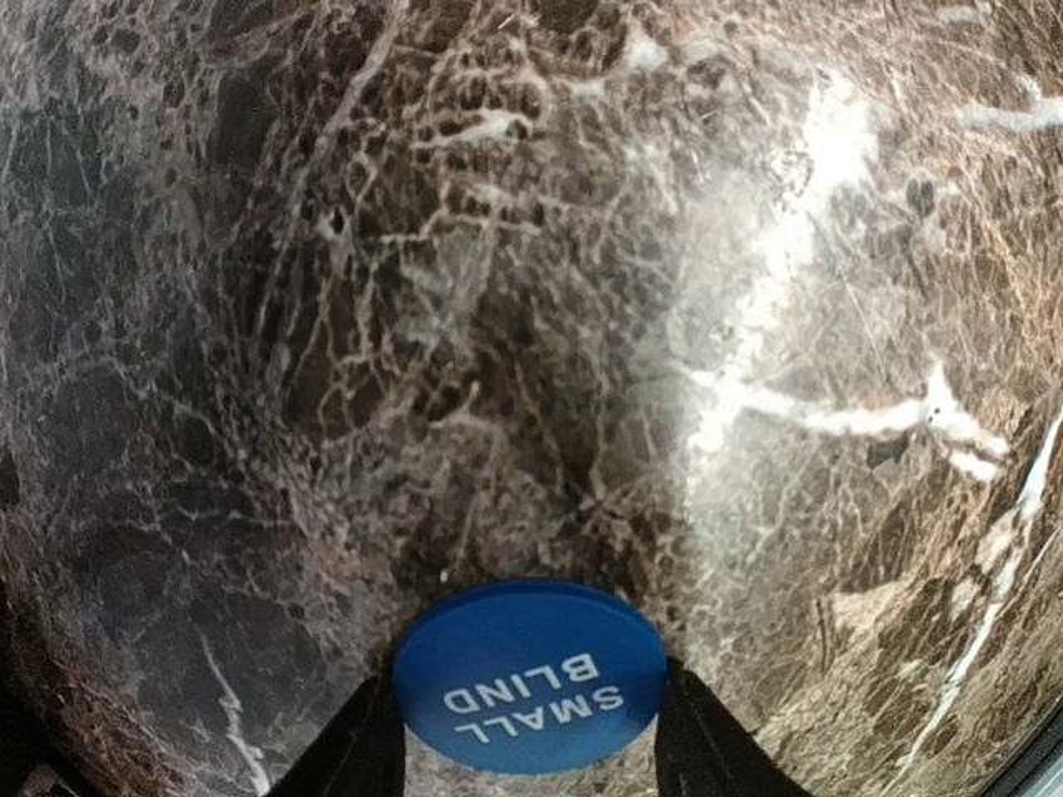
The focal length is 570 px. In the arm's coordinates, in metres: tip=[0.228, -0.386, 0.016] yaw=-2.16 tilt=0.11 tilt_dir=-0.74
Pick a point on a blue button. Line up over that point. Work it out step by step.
Blue button: at (525, 676)
Where the gripper would land: (531, 702)
Offset right in the picture ≈ -0.001 m
Offset up in the picture ≈ 0.009 m
Picture right, in the arm's axes = (cos(yaw), sin(yaw)) = (cos(-2.16), sin(-2.16)) = (-0.556, -0.831)
Picture up, in the arm's axes = (-sin(yaw), cos(yaw)) = (0.831, -0.556)
Move = offset right × picture right + offset up × picture up = -0.001 × (-0.556, -0.831) + 0.009 × (0.831, -0.556) = (0.008, -0.004) m
Target = tip + move = (0.228, -0.386) + (0.008, -0.004) = (0.236, -0.390) m
Length of the move = √(0.008² + (-0.004)²) = 0.009 m
Already lined up (within 0.02 m)? 0.009 < 0.02, so yes
